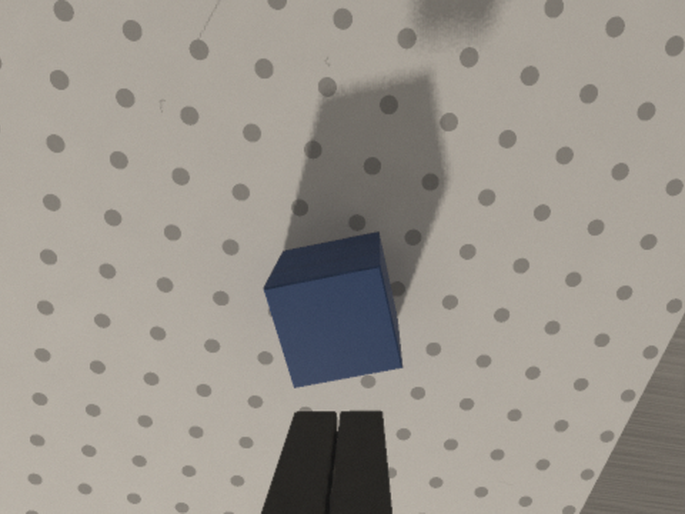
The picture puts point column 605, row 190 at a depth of 15 cm.
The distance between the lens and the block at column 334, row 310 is 14 cm.
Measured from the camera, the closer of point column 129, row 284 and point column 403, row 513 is point column 129, row 284.
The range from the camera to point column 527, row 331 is 17 cm.
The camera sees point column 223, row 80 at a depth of 15 cm.
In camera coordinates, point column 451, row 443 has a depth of 19 cm.
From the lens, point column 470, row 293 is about 17 cm away.
